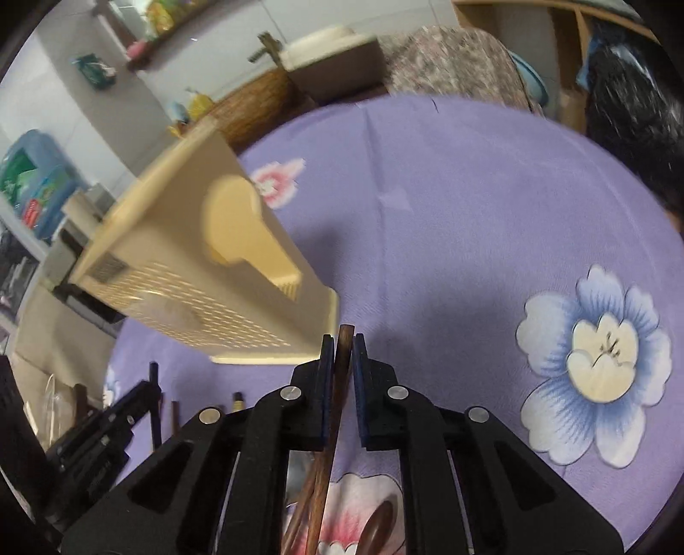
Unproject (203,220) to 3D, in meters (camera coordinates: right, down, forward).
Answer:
(-0.052, -0.021, 0.087)

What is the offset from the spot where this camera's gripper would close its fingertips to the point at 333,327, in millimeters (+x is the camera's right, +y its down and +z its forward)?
(-7, 1, 58)

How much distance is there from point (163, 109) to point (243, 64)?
1.349 feet

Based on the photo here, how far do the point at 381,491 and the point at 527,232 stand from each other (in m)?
0.209

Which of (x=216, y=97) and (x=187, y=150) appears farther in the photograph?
(x=216, y=97)

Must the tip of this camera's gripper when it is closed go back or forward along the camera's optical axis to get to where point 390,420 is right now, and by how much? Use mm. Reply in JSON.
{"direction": "back", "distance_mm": 61}

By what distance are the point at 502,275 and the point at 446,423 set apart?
13.3 centimetres

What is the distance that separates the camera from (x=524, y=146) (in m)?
0.212

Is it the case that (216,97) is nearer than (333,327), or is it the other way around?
(333,327)

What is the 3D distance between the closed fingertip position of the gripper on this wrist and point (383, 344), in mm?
50

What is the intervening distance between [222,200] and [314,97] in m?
0.590

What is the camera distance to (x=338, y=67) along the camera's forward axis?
17.27 inches

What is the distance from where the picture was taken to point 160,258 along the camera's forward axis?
8.2 centimetres

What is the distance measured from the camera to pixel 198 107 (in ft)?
2.503

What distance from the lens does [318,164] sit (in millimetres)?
337

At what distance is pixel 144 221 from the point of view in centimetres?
6.6

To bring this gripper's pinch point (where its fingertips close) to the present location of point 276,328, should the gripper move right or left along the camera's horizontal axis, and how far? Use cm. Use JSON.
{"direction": "left", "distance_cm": 3.7}

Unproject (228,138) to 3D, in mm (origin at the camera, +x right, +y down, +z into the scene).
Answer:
(-310, -376, 601)

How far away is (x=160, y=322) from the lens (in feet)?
0.477

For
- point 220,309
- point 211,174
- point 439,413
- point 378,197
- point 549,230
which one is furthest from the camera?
point 378,197

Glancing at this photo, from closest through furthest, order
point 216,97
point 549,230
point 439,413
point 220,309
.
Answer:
point 439,413, point 220,309, point 549,230, point 216,97

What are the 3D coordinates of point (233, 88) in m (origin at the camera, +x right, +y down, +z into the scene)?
(-0.438, -0.751, 0.793)

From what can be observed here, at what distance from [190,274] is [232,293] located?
0.021m

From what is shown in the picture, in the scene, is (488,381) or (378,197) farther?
(378,197)

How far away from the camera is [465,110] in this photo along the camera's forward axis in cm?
28.6

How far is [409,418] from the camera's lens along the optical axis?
2.49 inches
